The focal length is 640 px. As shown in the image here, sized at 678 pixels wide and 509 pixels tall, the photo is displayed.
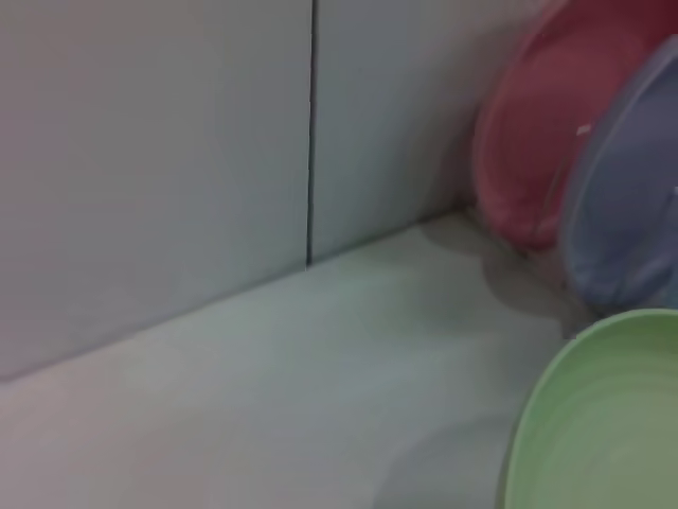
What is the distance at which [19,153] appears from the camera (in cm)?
30.9

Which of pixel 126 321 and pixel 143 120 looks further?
pixel 126 321

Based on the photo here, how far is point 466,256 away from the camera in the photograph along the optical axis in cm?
48.5

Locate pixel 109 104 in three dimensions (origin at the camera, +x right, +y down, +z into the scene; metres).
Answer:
(-0.109, -0.075, 0.320)

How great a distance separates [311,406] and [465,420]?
0.294 ft

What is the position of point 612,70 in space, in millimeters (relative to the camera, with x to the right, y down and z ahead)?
(195, -130, 454)

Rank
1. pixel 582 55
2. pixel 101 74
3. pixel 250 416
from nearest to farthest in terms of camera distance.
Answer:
pixel 101 74 < pixel 250 416 < pixel 582 55

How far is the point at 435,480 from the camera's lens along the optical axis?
34.8 centimetres

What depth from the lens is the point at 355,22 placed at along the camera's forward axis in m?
0.372

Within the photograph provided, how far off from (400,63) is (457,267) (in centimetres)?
15.4

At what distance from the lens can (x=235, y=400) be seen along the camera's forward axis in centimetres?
38.2

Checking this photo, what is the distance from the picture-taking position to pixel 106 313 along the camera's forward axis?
394mm

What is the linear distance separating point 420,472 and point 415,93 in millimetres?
239

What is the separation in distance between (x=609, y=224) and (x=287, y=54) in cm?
23.3

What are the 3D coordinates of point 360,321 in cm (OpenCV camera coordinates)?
(1.9, 4.3, 43.1)

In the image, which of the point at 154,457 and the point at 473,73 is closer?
the point at 154,457

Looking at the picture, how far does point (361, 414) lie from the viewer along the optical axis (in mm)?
377

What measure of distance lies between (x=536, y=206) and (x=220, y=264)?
23.5 cm

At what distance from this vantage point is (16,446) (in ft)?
1.169

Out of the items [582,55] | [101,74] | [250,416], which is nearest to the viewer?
[101,74]

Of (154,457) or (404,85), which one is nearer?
(154,457)

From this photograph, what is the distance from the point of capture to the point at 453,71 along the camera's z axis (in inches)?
17.25

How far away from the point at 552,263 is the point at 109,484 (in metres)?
0.332
